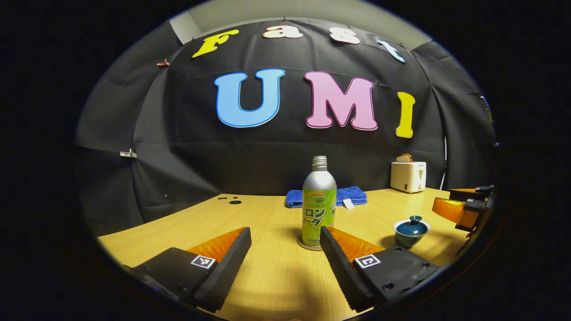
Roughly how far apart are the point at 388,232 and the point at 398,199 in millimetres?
303

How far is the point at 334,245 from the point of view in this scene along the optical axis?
0.097 m

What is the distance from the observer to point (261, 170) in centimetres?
62.4

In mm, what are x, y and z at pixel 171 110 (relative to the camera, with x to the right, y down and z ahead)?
(-618, -327, 541)

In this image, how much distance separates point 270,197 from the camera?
64.3 cm

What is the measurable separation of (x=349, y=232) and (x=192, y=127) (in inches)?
30.52

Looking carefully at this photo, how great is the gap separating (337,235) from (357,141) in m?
0.590

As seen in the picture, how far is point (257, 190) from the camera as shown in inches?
25.55

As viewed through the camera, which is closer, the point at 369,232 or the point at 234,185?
the point at 369,232

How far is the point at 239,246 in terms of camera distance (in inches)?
4.03

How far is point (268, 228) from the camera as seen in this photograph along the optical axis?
0.345 metres

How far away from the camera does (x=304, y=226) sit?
0.253 metres

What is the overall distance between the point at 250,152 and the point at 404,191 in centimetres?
80.0

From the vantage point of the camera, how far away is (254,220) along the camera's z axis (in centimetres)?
39.4

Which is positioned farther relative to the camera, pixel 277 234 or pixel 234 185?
pixel 234 185

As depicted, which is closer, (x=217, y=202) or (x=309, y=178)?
(x=309, y=178)

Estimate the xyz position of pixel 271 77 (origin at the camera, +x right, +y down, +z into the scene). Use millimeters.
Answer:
(-62, -435, 524)
